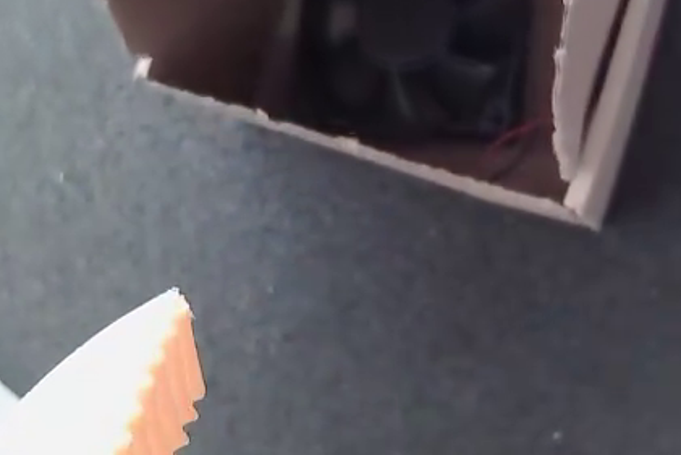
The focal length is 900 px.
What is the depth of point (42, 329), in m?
0.412
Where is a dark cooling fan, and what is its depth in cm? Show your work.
Pixel: (414, 29)
Edge pixels: (305, 31), (522, 56)
Apparent size = √((522 − 305)² + (56 − 31)²) = 218 px
Real size ≈ 9.5 cm
Depth = focal length × real size ÷ apparent size = 900 × 9.5 ÷ 218 = 39.2 cm
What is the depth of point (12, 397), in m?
0.413
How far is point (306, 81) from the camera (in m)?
0.379
